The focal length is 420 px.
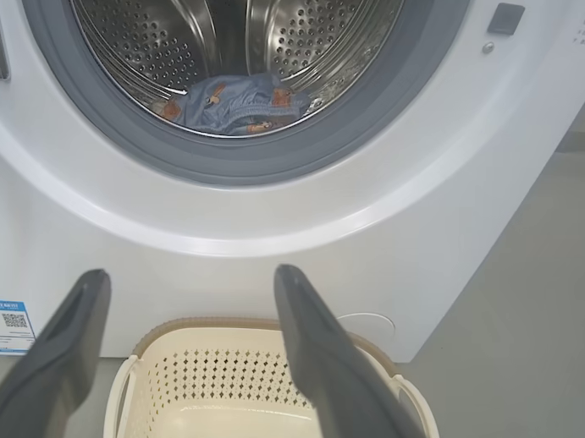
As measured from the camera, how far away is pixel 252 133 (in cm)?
44.2

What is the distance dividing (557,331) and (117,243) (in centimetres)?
68.3

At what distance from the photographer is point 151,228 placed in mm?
400

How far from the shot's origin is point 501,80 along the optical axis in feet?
1.231

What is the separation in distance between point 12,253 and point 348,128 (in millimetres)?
345

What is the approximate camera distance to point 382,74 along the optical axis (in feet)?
1.225

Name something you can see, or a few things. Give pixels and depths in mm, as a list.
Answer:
- basket [204, 384]: 508 mm

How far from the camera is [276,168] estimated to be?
0.392 metres

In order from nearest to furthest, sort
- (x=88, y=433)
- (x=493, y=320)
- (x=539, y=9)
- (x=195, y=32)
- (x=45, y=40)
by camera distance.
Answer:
(x=45, y=40) → (x=539, y=9) → (x=88, y=433) → (x=195, y=32) → (x=493, y=320)

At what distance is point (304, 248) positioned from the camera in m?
0.438

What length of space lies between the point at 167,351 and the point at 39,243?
0.182 metres

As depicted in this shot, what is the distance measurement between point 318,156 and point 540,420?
0.475 metres

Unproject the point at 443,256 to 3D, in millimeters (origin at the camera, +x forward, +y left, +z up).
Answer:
(485, -156, -40)

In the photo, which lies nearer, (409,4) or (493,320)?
(409,4)

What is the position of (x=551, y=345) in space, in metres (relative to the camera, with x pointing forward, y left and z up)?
(0.708, -0.380, -0.188)

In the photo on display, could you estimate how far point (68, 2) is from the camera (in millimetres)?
271

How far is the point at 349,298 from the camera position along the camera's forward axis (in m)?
0.506
